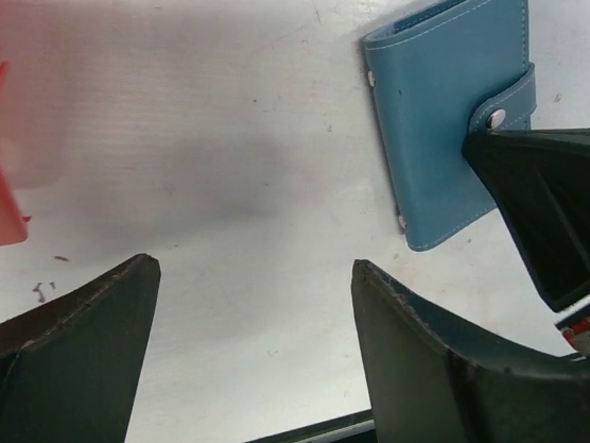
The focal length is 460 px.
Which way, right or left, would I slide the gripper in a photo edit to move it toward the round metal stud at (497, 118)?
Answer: right
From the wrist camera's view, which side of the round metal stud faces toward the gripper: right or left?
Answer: left
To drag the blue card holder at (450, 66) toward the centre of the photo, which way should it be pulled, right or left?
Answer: left
